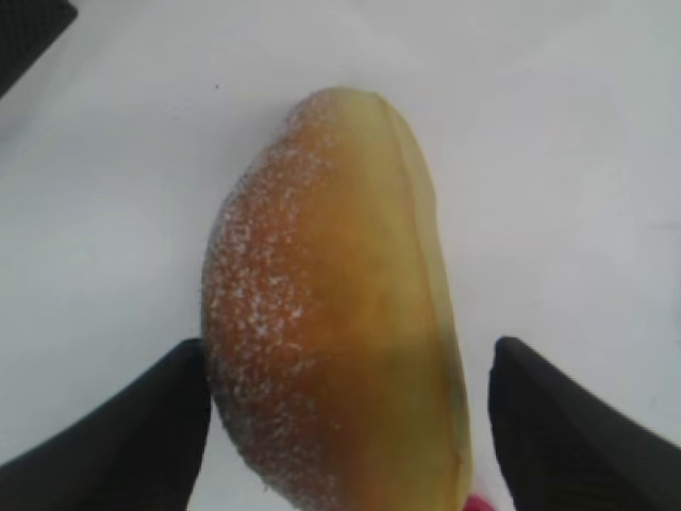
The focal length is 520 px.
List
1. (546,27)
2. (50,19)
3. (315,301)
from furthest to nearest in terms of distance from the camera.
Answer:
(546,27) > (50,19) > (315,301)

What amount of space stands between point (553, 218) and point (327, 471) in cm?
11.1

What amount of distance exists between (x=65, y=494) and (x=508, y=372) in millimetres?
80

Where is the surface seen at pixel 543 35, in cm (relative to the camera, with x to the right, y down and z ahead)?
(6.4, -6.5, 16.8)

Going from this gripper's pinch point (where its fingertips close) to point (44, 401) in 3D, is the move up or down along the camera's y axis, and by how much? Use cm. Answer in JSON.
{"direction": "down", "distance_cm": 1.9}

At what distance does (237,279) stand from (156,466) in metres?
0.037

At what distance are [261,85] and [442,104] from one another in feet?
0.189

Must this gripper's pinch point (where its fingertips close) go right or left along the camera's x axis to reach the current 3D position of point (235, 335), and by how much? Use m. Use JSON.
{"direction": "left", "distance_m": 0.024}

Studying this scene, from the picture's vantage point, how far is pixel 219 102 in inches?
6.41

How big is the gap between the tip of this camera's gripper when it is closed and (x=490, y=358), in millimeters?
72

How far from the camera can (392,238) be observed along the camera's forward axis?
112mm

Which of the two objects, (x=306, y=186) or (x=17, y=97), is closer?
(x=306, y=186)

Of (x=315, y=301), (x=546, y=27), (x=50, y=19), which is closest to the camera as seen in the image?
(x=315, y=301)

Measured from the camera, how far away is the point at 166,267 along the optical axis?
165mm

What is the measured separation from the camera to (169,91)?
6.35 inches

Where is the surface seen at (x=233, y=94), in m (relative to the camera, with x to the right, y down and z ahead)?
(-0.034, -0.045, 0.163)

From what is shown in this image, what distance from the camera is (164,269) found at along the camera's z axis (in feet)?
0.540

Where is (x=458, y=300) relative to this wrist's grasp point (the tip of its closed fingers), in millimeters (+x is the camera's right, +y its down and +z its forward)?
(36, -11, 51)

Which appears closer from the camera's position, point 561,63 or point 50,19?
point 50,19

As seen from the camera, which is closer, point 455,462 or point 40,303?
point 455,462

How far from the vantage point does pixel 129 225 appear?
0.163m

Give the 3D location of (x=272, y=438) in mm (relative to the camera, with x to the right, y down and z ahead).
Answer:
(-14, 41, 108)

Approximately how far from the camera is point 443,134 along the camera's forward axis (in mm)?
168

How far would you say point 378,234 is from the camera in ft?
0.366

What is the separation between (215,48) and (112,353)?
100mm

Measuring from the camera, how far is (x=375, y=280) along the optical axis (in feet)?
0.358
